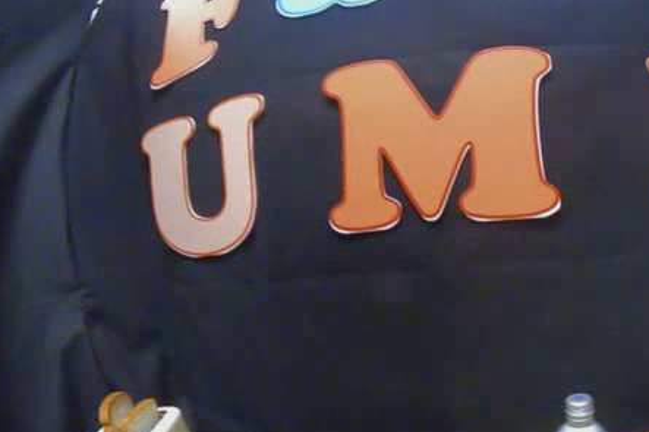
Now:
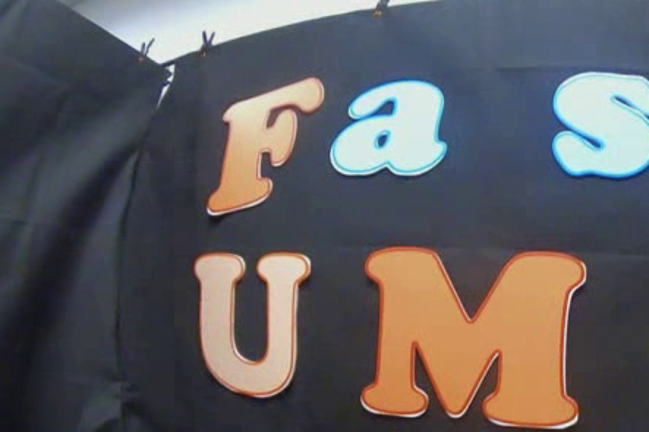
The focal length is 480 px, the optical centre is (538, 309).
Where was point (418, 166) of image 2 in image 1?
out of view
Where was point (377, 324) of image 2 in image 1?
[339, 139]
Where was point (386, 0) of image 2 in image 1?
out of view
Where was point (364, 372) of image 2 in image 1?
[330, 194]
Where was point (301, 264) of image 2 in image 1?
[253, 102]
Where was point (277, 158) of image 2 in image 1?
[220, 22]
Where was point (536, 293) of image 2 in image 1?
[502, 83]
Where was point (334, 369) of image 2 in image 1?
[298, 199]
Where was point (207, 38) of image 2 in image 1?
out of view
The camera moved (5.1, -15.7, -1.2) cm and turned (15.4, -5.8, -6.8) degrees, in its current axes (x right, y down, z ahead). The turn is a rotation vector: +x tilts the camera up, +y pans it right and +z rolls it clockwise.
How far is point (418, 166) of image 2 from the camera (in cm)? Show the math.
In image 1: out of view, so can't triangulate
Estimated depth ≈ 74.8 cm
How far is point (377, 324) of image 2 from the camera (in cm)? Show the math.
In image 1: (339, 139)
Lens distortion: too large to triangulate
Estimated depth ≈ 74.1 cm
